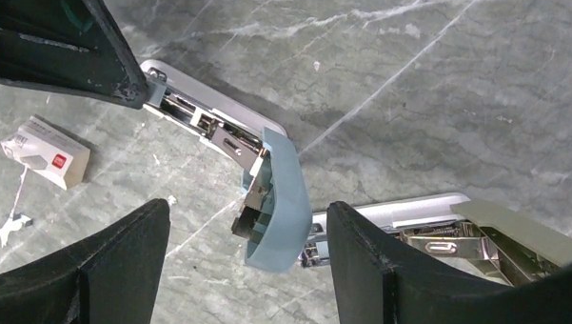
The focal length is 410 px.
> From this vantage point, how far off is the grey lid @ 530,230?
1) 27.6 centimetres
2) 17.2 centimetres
2)
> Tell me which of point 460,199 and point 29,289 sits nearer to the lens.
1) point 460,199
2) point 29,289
2)
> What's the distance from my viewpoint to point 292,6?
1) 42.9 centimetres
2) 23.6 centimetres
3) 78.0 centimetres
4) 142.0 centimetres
2)
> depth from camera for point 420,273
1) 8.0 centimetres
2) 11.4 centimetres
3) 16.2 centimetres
1)
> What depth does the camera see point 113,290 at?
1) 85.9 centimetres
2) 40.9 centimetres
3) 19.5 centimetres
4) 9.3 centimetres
4)
